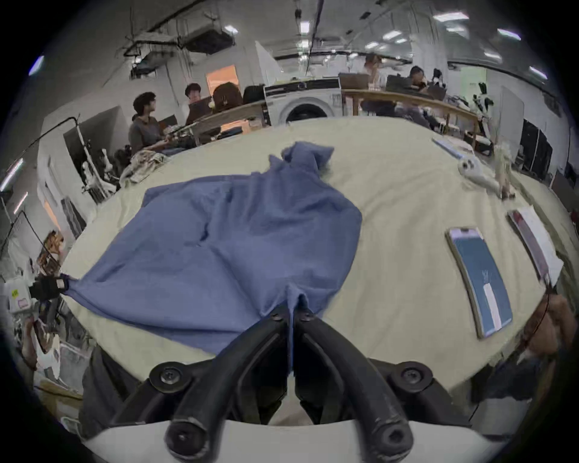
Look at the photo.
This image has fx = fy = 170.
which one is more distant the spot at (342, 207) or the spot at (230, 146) The spot at (230, 146).
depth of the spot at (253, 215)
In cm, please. 24.2 cm.
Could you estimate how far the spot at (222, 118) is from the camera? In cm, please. 120.9 cm.
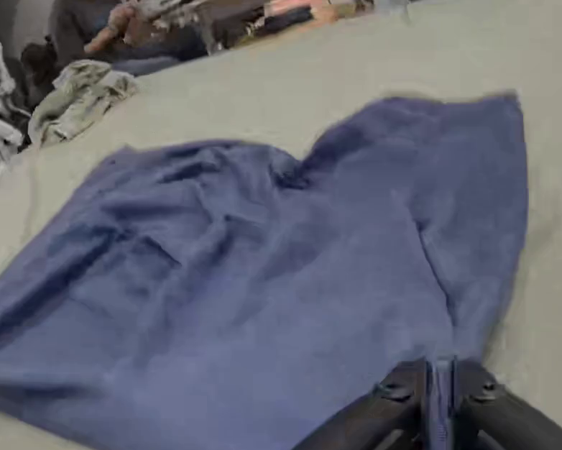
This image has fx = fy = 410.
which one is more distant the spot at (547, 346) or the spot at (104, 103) The spot at (104, 103).
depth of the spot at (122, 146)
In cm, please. 70.8 cm.
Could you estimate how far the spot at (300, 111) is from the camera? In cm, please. 51.2 cm.
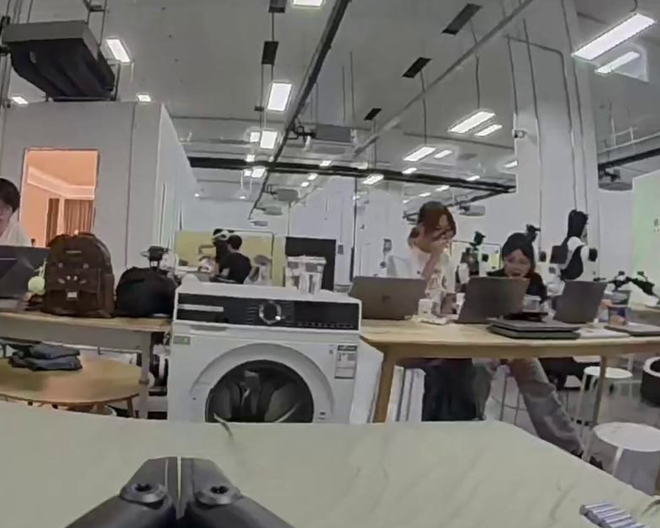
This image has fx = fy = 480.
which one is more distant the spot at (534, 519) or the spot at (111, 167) The spot at (111, 167).
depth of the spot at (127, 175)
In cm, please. 572.2 cm.
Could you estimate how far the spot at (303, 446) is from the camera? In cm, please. 95.8 cm.
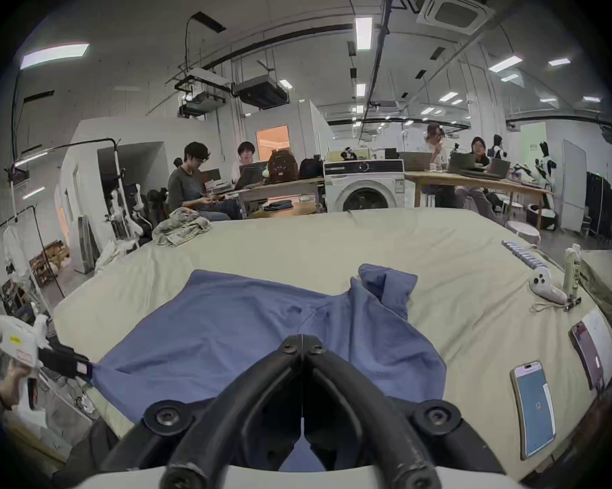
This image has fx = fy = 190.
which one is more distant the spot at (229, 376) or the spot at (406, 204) The spot at (406, 204).
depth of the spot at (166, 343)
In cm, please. 26.0 cm.
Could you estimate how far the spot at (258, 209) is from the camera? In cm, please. 208.3 cm.
